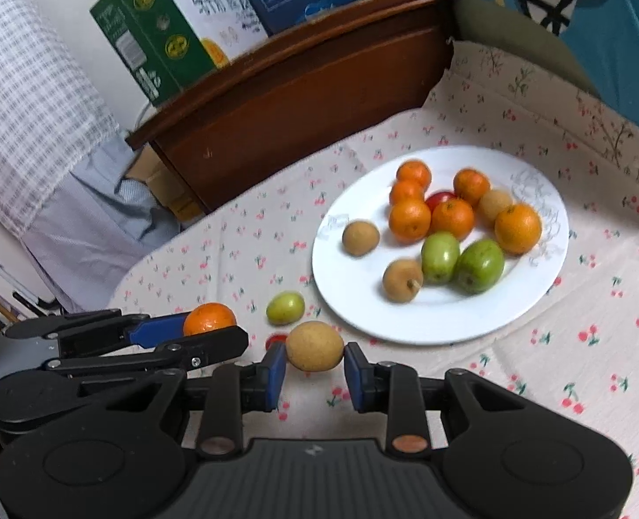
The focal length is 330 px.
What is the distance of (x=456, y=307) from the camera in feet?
0.62

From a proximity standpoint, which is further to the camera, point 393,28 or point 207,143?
point 207,143

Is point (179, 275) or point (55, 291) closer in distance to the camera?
point (179, 275)

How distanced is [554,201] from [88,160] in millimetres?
750

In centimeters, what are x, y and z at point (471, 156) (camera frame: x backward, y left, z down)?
(-27.3, -14.2, -9.8)

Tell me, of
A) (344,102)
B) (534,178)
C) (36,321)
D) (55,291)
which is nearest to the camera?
(36,321)

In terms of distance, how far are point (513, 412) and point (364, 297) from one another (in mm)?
168

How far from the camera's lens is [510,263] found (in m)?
0.19

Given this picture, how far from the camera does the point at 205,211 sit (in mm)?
522

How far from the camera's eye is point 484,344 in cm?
17.1

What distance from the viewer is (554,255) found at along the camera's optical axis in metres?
0.17

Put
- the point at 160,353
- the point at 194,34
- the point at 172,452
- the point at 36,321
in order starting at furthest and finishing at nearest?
the point at 194,34
the point at 36,321
the point at 160,353
the point at 172,452

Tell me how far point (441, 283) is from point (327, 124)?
0.988 ft

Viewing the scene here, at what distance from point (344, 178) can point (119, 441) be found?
0.34 metres

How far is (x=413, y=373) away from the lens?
0.09m

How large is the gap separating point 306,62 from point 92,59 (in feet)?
2.28

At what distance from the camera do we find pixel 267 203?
15.40 inches

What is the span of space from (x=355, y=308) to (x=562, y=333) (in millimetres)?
137

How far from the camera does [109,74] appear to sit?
63.7 centimetres

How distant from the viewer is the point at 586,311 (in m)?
0.15

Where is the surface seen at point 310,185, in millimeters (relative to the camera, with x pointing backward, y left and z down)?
(-379, 10, -88)

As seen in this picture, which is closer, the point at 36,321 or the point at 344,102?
the point at 36,321

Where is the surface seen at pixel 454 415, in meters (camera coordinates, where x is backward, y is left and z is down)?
(-0.071, -0.035, 0.039)
